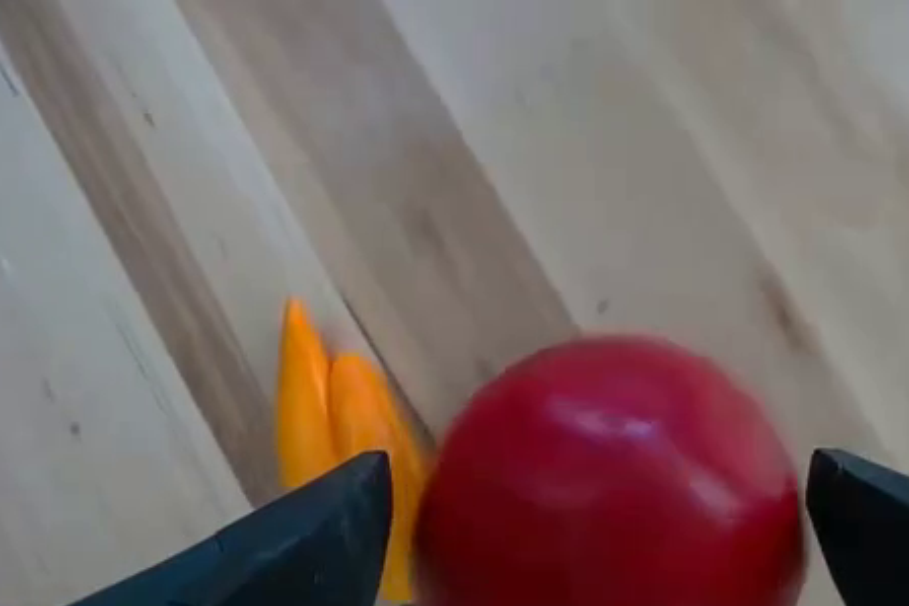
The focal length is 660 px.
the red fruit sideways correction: left 0.2 cm
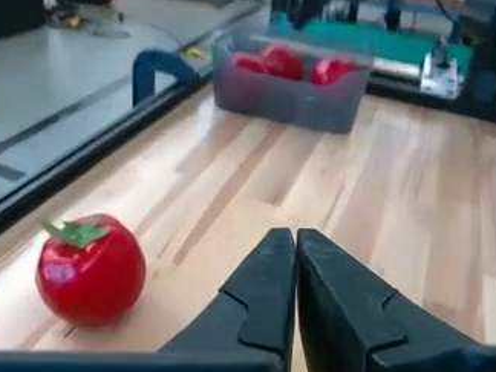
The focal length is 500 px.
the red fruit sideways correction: left 10.6 cm
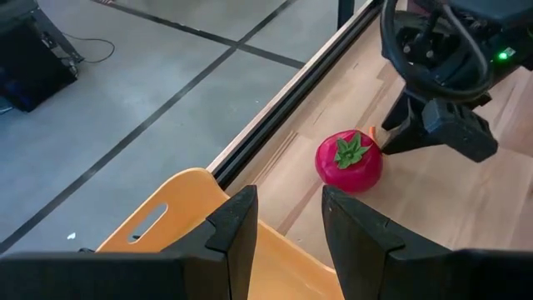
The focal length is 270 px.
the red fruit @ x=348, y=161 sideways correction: right 6.7 cm
